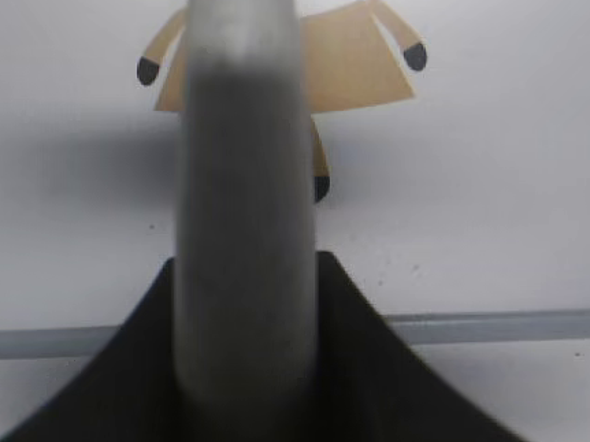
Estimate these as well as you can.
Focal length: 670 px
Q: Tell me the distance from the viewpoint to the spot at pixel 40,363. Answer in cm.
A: It's about 18.8 centimetres away.
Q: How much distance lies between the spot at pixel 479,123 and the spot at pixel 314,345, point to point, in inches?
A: It comes to 3.3 inches.
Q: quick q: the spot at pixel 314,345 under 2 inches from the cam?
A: No
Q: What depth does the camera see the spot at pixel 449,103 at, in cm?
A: 15.9 centimetres, roughly.
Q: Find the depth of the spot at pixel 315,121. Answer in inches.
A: 6.3 inches, roughly.
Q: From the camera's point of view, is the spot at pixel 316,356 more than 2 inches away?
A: Yes
